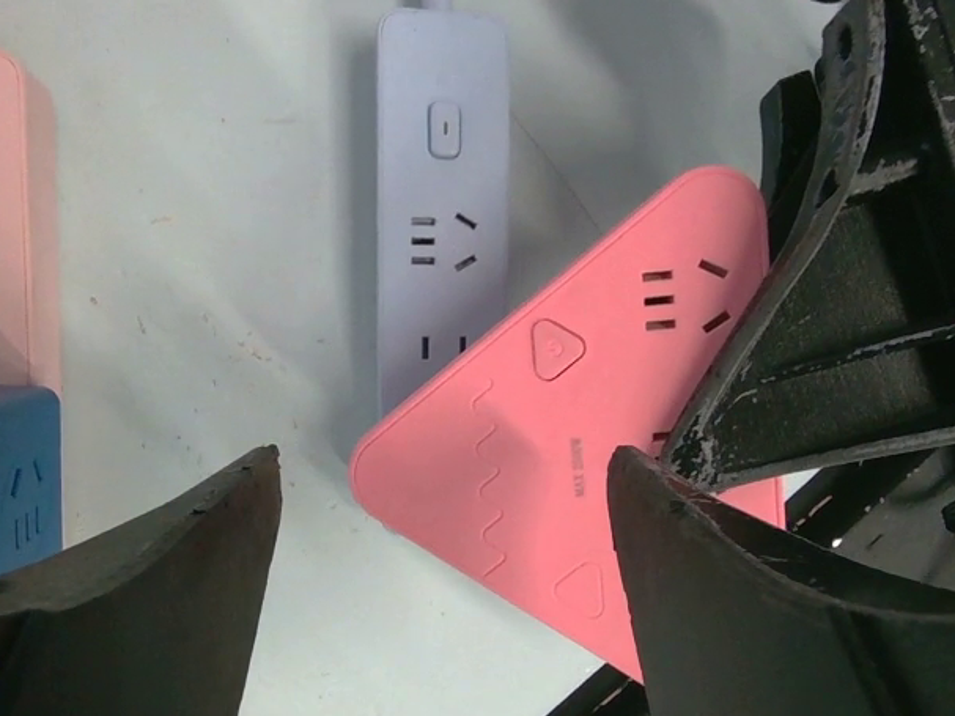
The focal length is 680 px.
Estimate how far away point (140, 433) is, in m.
0.238
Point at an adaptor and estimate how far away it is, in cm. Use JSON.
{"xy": [442, 55], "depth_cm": 22.1}
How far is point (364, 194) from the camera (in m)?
0.244
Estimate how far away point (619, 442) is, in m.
0.178
